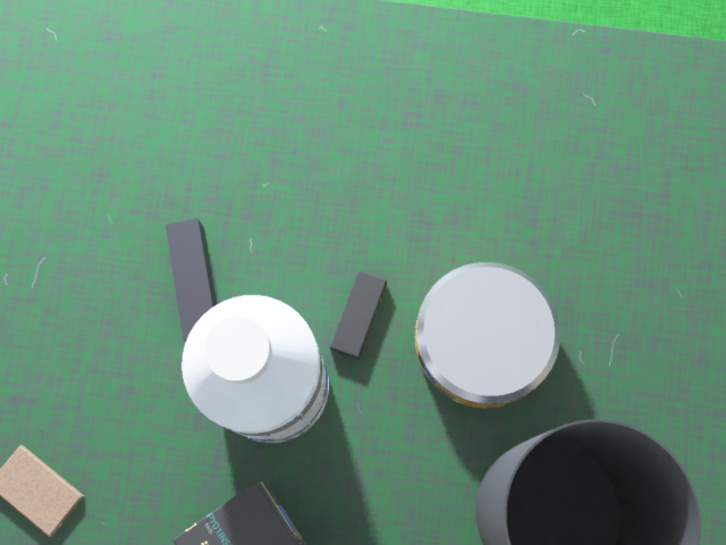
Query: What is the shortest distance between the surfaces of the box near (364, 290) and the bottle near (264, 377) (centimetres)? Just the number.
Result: 0.7
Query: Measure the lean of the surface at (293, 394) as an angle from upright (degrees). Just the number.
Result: 37
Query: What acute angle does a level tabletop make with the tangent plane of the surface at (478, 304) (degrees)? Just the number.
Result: 0
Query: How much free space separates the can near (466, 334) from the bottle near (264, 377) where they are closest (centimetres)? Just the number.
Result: 5.6
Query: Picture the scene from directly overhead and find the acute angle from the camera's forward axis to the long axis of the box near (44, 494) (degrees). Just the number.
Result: 49
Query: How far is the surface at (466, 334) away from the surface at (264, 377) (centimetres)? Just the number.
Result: 14.6
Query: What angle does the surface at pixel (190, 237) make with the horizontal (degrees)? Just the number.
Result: 0
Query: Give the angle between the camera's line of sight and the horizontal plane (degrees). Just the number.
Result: 76
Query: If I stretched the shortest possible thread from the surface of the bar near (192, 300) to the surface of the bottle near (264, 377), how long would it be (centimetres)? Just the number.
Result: 0.9
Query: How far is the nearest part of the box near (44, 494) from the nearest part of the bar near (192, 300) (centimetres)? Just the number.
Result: 10.9
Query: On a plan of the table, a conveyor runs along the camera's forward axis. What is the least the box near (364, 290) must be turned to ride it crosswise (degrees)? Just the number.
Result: 70
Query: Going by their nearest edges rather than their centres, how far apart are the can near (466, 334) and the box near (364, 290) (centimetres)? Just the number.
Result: 2.6
